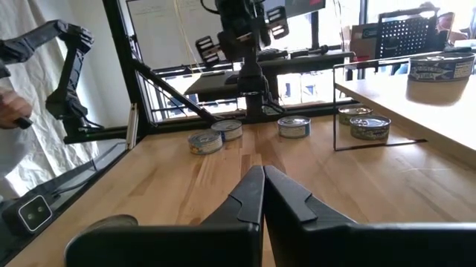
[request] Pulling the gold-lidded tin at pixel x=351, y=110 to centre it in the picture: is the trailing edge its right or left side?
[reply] right
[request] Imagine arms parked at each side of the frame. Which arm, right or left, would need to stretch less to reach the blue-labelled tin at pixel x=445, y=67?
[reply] right
